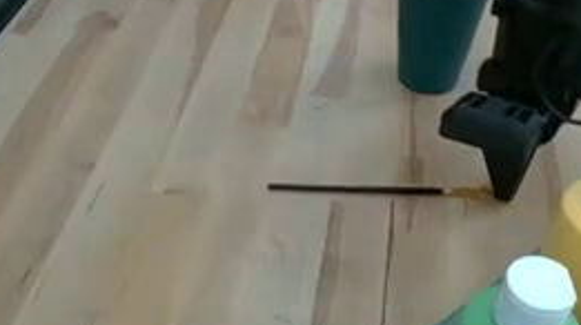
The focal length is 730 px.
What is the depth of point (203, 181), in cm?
53.1
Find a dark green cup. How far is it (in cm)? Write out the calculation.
Position in the image: (439, 7)
Endpoints: (399, 16), (479, 16)
Span in the image = 479 - 399 = 80 px
Physical span ~ 6.4 cm
Distance from the camera = focal length * physical span / span in the image = 730 * 6.4 / 80 = 58.4 cm
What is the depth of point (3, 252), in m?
0.469
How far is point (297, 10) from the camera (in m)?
0.711
